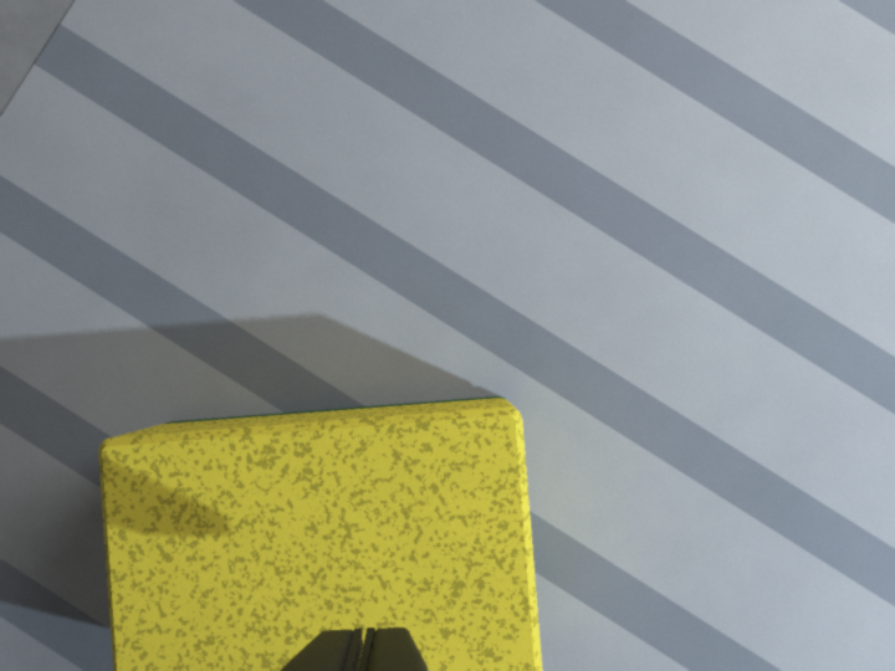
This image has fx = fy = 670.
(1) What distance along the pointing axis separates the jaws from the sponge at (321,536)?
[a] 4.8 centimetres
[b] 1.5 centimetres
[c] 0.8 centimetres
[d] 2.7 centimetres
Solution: [d]
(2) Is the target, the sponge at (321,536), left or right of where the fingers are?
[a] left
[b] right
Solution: [a]
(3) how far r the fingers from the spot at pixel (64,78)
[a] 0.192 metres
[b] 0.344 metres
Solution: [a]
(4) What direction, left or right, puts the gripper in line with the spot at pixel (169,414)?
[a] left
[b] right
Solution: [a]
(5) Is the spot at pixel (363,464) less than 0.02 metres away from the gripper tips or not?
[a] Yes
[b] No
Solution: [b]
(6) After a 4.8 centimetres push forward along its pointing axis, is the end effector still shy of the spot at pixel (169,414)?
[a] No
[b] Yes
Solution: [b]
